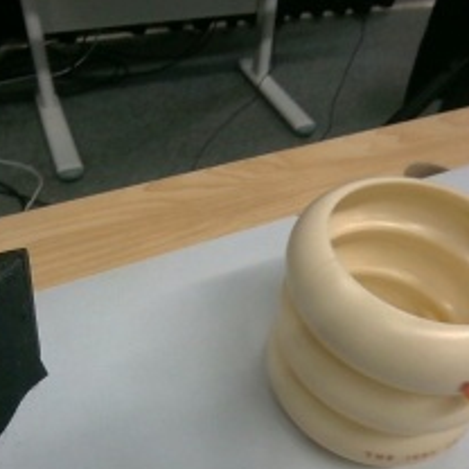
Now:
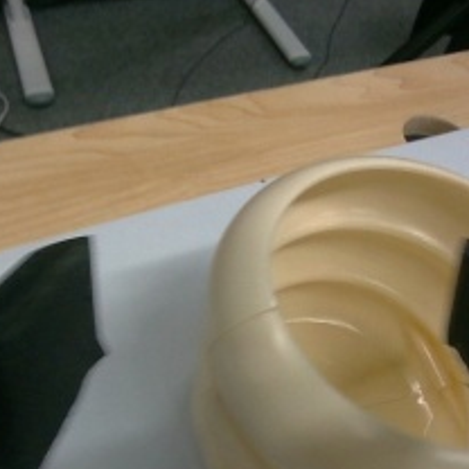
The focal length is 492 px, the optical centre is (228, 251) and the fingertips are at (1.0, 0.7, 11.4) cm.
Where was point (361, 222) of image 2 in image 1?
[383, 225]
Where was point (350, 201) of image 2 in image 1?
[374, 211]
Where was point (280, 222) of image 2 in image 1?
[331, 214]
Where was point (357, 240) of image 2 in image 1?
[381, 241]
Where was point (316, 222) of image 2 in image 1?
[352, 224]
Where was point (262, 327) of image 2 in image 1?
[331, 270]
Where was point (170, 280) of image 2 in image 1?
[235, 288]
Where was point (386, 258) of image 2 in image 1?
[403, 255]
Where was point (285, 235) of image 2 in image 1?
[333, 231]
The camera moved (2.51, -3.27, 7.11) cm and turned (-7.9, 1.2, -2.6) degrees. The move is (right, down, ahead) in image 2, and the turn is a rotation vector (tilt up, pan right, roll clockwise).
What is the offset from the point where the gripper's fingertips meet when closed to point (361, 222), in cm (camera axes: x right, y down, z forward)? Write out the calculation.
In image 1: (383, 225)
Lens distortion: small
Without the rotation = (383, 225) rotated by (7.9, -1.2, 2.6) degrees = (377, 163)
Shift in y = 163 - 222 = -59 px
Pixels from centre = 163 - 251 = -88 px
Depth = (focal length * move down - pixels from centre * move ahead) / shift = (492 * (-3.27) - (-88) * 7.11) / (-59) = (-1608.84 - (-625.68)) / (-59) = -983.16 / (-59) = 16.7 cm
Right of the camera = (x - centre x) * depth / focal length = (361 - 228) * 16.7 / 492 = 4.5 cm
Down from the camera = (y - centre y) * depth / focal length = (222 - 251) * 16.7 / 492 = -1.0 cm
Offset = (right, down, depth) - fingertips = (4.5, -1.0, 16.7) - (1.0, 0.7, 11.4) = (3.5, -1.7, 5.3) cm
Is that point where the fingertips would close? no
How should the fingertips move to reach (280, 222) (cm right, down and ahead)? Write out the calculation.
In image 1: (331, 214)
Lens distortion: small
Without the rotation = (331, 214) rotated by (7.9, -1.2, 2.6) degrees = (325, 150)
Shift in y = 150 - 222 = -72 px
Pixels from centre = 150 - 251 = -101 px
Depth = (focal length * move down - pixels from centre * move ahead) / shift = (492 * (-3.27) - (-101) * 7.11) / (-72) = (-1608.84 - (-718.11)) / (-72) = -890.73 / (-72) = 12.4 cm
Right of the camera = (x - centre x) * depth / focal length = (280 - 228) * 12.4 / 492 = 1.3 cm
Down from the camera = (y - centre y) * depth / focal length = (222 - 251) * 12.4 / 492 = -0.7 cm
Offset = (right, down, depth) - fingertips = (1.3, -0.7, 12.4) - (1.0, 0.7, 11.4) = (0.3, -1.4, 1.0) cm
Is that point where the fingertips would close? maybe
